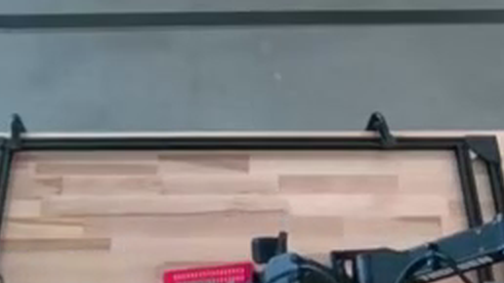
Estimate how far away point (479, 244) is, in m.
0.710
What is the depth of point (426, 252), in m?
0.756
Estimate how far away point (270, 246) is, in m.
0.921
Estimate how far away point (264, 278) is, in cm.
91.9
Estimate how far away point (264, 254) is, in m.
0.917
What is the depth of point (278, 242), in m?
0.936
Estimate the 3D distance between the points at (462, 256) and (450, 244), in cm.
2.2
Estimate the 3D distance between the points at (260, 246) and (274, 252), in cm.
2.3
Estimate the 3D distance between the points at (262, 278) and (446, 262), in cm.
28.1
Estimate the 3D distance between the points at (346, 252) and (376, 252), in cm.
4.0
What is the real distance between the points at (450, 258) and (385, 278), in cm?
8.5
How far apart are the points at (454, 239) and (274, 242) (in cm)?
27.5
